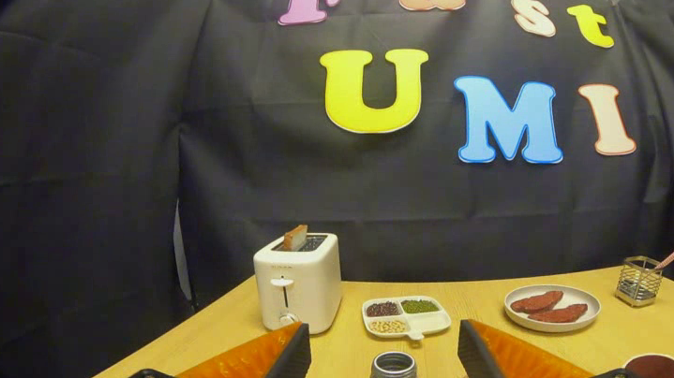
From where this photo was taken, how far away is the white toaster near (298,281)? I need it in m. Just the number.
0.449

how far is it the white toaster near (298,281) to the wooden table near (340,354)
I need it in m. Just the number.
0.146

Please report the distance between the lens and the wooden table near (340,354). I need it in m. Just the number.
0.404

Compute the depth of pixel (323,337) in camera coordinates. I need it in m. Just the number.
0.461

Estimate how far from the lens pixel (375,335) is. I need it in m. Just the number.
0.454

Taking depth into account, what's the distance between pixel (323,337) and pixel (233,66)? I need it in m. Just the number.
0.898

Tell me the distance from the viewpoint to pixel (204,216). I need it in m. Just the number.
0.869

